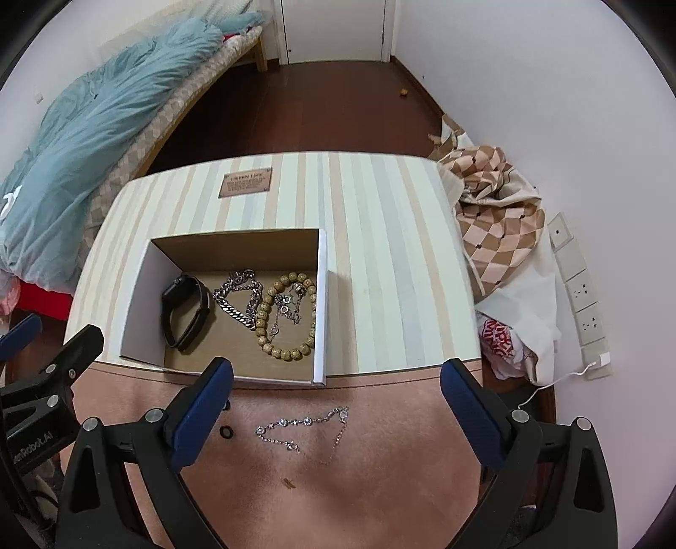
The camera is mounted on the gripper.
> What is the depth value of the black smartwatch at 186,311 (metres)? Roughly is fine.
0.25 m
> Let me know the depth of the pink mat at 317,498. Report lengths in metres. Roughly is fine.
0.18 m
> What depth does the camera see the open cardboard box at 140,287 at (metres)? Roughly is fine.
0.19 m
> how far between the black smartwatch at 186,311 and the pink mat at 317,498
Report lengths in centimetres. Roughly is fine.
23 cm
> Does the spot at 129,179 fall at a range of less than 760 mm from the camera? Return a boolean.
True
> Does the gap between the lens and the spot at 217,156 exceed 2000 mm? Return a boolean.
False
